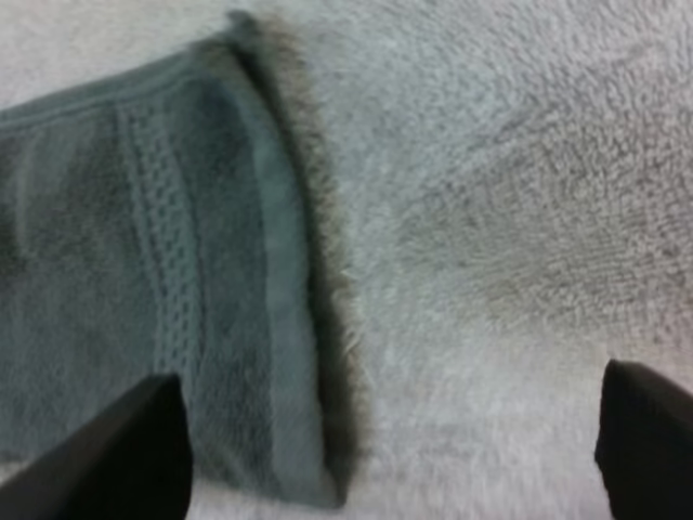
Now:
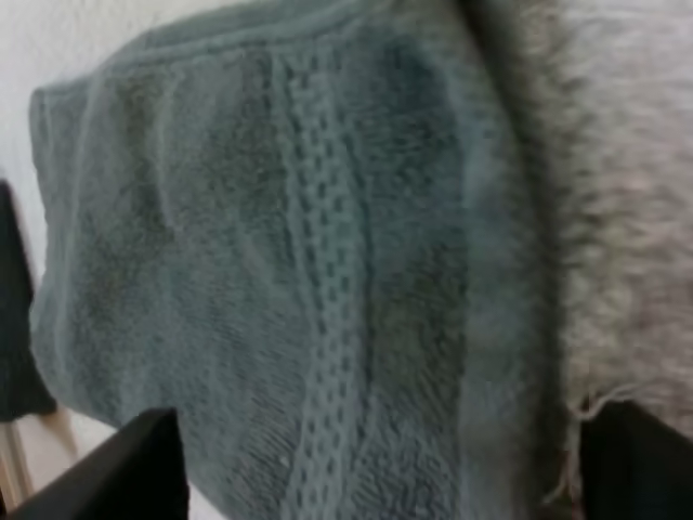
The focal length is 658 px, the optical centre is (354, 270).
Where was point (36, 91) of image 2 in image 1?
out of view
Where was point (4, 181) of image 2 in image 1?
out of view
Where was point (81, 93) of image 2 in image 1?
out of view
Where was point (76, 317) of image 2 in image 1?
out of view
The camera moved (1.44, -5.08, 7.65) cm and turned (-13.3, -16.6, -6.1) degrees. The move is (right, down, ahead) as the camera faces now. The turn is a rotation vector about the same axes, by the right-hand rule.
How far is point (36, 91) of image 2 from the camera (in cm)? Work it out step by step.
In image 1: out of view, so can't triangulate
Depth ≈ 27.6 cm
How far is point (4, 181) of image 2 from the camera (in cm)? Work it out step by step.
In image 1: out of view, so can't triangulate
Depth ≈ 39.5 cm
